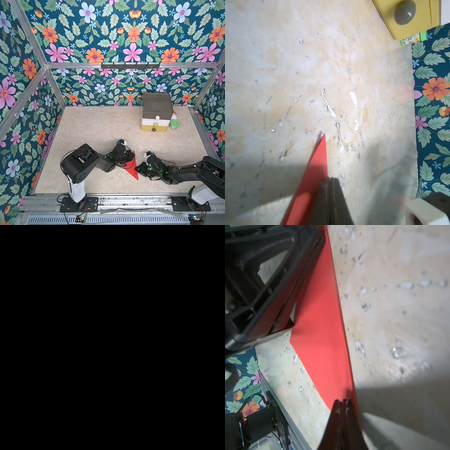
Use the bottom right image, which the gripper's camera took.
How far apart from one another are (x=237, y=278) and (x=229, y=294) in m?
0.01

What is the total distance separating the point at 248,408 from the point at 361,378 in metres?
0.75

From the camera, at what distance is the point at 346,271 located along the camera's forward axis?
0.07 metres

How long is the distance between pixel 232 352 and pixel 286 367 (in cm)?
11.9

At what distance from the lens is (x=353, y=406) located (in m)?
0.08

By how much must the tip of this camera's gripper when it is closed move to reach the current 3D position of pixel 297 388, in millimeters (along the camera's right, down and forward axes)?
(-59, 20, 87)

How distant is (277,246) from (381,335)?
3.65 inches

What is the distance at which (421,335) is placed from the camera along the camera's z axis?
49 mm

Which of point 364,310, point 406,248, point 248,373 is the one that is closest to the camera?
point 406,248

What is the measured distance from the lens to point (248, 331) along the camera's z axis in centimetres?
7.7

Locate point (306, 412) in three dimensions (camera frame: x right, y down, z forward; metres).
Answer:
(-0.042, 0.096, 0.174)

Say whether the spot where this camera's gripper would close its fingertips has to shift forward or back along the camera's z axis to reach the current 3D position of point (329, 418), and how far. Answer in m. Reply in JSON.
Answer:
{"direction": "back", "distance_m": 0.018}

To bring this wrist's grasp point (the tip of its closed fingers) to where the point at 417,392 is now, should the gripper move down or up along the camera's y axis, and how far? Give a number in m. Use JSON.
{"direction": "up", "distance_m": 0.026}

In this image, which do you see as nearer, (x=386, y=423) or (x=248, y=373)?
(x=386, y=423)

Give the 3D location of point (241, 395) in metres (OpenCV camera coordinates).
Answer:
(-0.450, 0.251, 0.600)

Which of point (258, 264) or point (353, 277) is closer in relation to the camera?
point (353, 277)

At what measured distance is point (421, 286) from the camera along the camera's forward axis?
0.149 ft

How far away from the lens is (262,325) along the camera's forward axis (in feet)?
0.28

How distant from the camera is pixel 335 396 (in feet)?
0.34

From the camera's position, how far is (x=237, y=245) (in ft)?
0.26

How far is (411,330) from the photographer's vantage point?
0.05 metres

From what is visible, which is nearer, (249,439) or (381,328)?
(381,328)

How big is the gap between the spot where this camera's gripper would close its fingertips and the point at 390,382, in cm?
4.9

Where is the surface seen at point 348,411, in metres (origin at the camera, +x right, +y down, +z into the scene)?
(0.007, 0.042, 0.078)

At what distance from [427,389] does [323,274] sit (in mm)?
84

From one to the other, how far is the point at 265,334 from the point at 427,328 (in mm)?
99

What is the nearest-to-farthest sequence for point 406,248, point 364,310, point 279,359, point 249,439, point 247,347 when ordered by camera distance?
point 406,248, point 364,310, point 247,347, point 279,359, point 249,439
